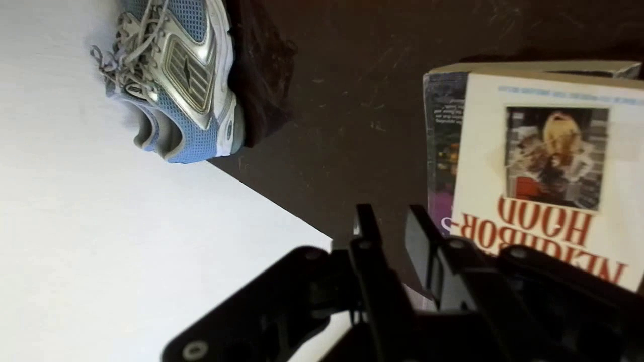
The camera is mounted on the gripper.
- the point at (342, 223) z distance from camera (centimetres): 44.0
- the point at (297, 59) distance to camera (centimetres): 38.8
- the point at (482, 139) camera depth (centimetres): 23.1
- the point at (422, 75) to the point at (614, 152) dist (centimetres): 14.5
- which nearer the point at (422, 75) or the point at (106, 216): point at (422, 75)
